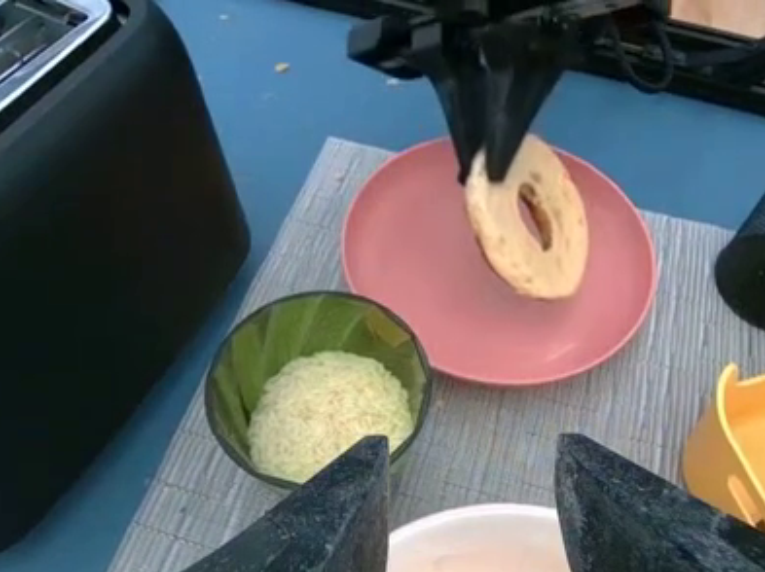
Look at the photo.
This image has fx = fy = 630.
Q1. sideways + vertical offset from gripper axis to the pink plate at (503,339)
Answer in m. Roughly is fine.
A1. right: 0.04 meters / down: 0.07 meters

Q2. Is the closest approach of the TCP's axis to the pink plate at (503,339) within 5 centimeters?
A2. no

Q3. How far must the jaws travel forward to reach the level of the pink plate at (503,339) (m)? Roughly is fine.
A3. approx. 0.28 meters

